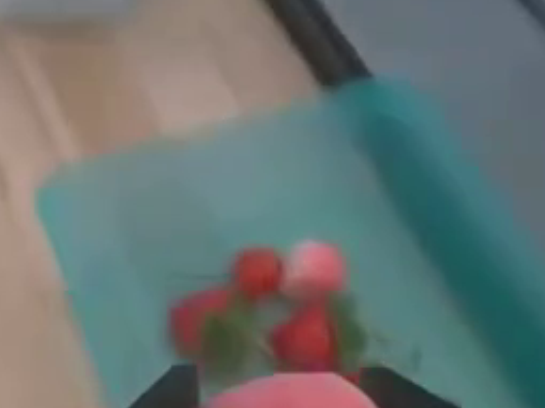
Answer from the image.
Query: To move the red strawberry located at (208, 302) onto the spot where the pink berry located at (317, 268) is, which way and how far in camera left/right, up/down and forward/back?
Result: right by 5.1 centimetres, up by 1.6 centimetres and forward by 1.3 centimetres
Query: Is the pink berry too big across to fit between gripper fingers set to 5.4 centimetres? (Y/N)
Result: N
